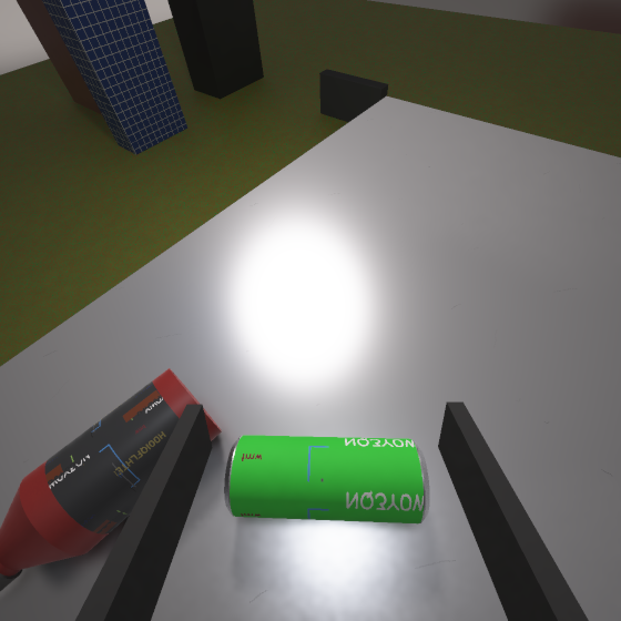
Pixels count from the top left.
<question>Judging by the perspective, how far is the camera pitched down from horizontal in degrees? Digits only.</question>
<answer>54</answer>
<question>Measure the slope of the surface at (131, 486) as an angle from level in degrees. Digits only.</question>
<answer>61</answer>
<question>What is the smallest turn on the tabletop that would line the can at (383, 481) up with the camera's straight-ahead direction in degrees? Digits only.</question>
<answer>84</answer>
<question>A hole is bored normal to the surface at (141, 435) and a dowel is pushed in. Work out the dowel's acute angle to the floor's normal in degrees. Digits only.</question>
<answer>21</answer>
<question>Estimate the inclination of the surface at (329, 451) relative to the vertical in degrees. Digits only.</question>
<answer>63</answer>
